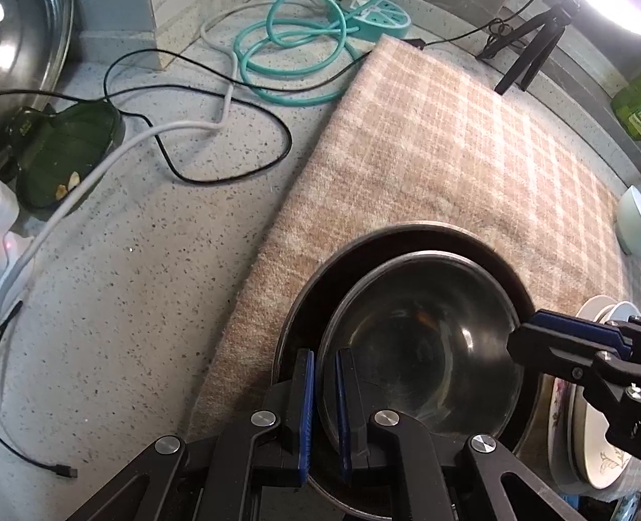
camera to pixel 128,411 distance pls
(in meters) 0.174
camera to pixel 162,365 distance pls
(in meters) 0.190
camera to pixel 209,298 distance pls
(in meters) 0.210
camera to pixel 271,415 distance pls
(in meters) 0.077
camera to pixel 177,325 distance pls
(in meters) 0.200
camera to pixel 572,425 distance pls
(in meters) 0.153
